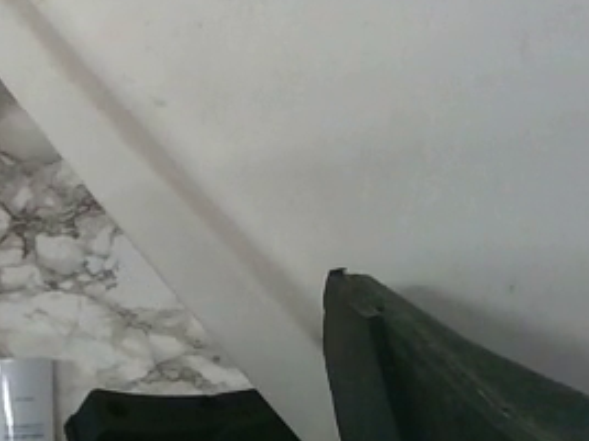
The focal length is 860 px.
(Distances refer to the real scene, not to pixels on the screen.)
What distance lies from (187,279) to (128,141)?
0.112 feet

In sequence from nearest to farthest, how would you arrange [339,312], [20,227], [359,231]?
[339,312], [359,231], [20,227]

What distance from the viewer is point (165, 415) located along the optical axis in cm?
27.6

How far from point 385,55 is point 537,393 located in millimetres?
82

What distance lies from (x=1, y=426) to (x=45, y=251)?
11.0 cm

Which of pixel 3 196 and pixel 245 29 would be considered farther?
pixel 3 196

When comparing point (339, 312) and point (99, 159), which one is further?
point (99, 159)

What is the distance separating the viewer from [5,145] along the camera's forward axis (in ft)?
1.762

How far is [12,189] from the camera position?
0.530 meters

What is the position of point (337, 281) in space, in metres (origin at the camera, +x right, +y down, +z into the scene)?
(0.007, 0.010, 0.146)

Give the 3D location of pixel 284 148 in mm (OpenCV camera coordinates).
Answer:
(-2, -14, 171)

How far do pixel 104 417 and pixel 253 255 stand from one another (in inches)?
4.83

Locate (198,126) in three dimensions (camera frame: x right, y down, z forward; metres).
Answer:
(-0.020, -0.020, 0.181)

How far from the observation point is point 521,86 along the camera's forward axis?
15.1 centimetres

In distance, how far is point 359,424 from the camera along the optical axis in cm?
13.2

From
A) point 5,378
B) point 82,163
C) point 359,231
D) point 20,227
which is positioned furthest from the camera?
point 20,227

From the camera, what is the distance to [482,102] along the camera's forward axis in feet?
0.505

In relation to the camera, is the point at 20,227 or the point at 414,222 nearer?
the point at 414,222

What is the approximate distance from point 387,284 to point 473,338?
0.017m

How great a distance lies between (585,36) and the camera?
0.484 feet

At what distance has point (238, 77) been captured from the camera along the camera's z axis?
0.584 ft

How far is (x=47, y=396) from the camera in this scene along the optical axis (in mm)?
471

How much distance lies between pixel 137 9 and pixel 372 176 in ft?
0.233
